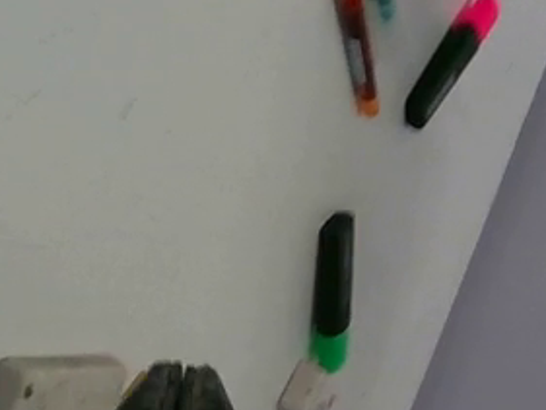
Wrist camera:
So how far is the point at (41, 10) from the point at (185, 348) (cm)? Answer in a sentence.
As the crow flies, the point at (41, 10) to the point at (185, 348) is 17 centimetres.
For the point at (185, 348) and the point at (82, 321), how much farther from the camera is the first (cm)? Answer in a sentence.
The distance from the camera to the point at (185, 348) exceeds that to the point at (82, 321) by 7 centimetres.
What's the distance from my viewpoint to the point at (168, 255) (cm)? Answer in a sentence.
In this image, the depth of the point at (168, 255) is roughly 28 centimetres.
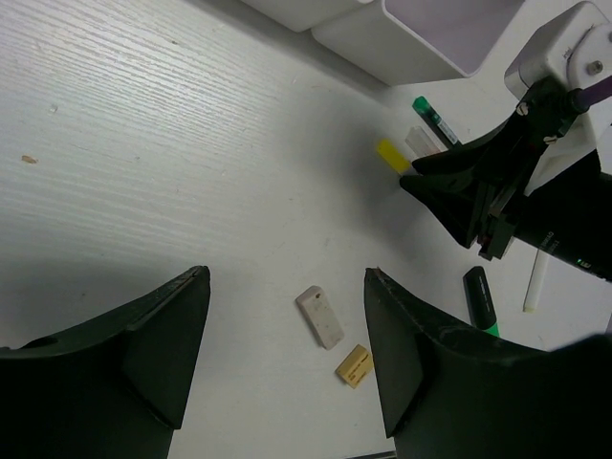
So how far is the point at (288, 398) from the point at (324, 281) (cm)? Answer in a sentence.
As the crow flies, the point at (288, 398) to the point at (324, 281) is 10 centimetres.
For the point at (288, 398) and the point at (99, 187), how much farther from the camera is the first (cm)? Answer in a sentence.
The distance from the camera to the point at (288, 398) exceeds that to the point at (99, 187) by 10 centimetres.
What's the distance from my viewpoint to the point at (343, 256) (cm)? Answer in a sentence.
In this image, the depth of the point at (343, 256) is roughly 31 centimetres.
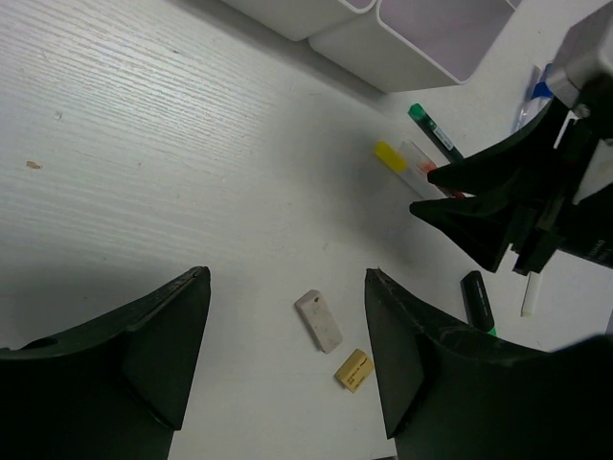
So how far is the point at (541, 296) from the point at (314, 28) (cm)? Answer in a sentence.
As the crow flies, the point at (541, 296) to the point at (314, 28) is 48 centimetres.
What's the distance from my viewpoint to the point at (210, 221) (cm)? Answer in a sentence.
In this image, the depth of the point at (210, 221) is roughly 25 centimetres.
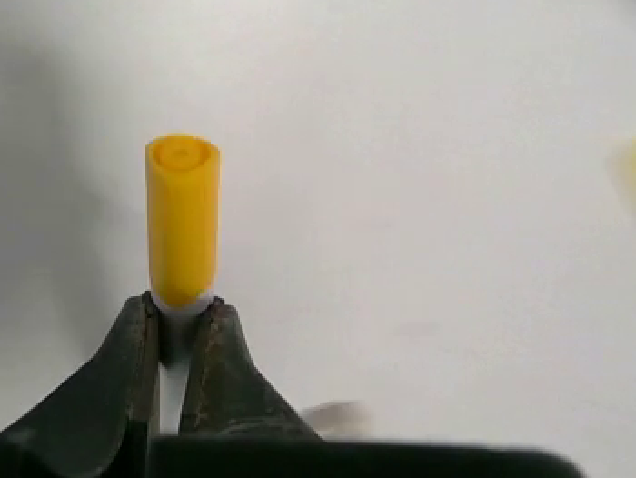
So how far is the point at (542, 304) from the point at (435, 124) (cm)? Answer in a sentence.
As the crow flies, the point at (542, 304) to the point at (435, 124) is 9 centimetres.
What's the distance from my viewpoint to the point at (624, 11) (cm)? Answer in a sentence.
In this image, the depth of the point at (624, 11) is roughly 22 centimetres.
